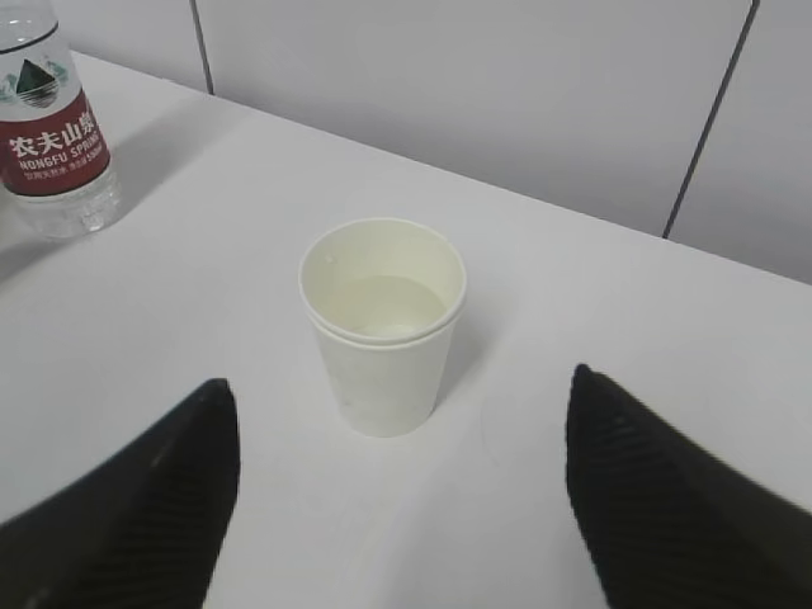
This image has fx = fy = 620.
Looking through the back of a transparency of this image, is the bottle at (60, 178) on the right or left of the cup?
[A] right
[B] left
[A]
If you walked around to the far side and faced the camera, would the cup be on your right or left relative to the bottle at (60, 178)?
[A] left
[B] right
[A]
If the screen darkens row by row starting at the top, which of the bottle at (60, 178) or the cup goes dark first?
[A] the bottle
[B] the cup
[A]
